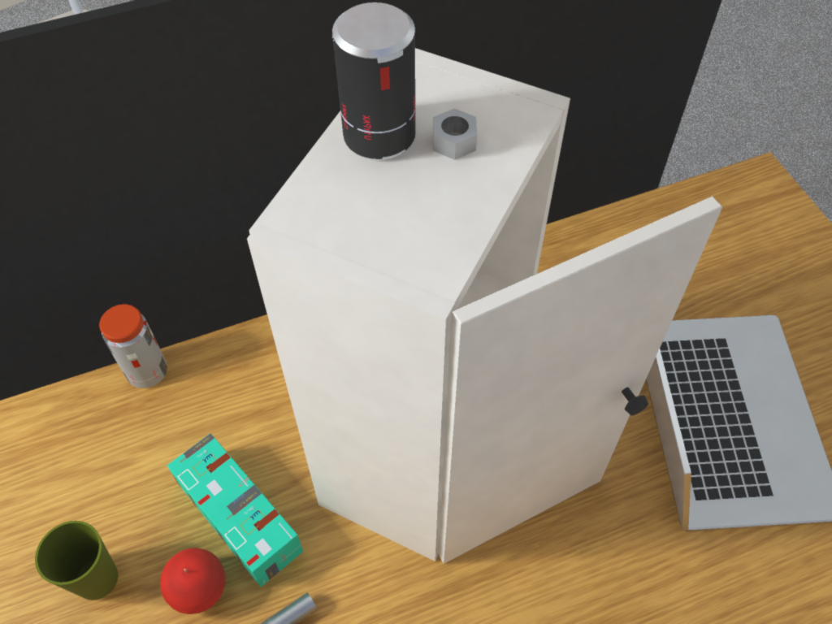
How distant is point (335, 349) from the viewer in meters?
0.81

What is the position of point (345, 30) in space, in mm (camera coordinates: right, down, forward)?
(-56, -223, 683)

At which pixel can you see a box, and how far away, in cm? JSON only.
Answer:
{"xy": [236, 509], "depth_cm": 115.5}

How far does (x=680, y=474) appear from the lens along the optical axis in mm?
1073

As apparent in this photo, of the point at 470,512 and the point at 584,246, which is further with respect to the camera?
the point at 584,246

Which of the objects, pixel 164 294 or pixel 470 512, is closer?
pixel 470 512

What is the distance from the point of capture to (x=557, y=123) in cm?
80.7

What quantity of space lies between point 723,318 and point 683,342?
0.278 ft

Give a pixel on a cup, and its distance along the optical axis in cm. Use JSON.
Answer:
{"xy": [75, 558], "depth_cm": 115.5}

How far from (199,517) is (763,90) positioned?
2.58 metres

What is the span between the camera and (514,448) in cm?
95.7

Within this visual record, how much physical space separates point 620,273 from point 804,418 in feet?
2.31

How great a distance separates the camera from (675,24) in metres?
1.62

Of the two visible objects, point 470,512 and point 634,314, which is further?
point 470,512

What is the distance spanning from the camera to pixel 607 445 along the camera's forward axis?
1123 millimetres

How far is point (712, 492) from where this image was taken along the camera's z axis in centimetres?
122.3

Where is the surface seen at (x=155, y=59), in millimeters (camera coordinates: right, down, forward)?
(-380, -368, 1259)

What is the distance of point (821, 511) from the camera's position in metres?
1.21

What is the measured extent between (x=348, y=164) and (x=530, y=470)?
0.47 meters
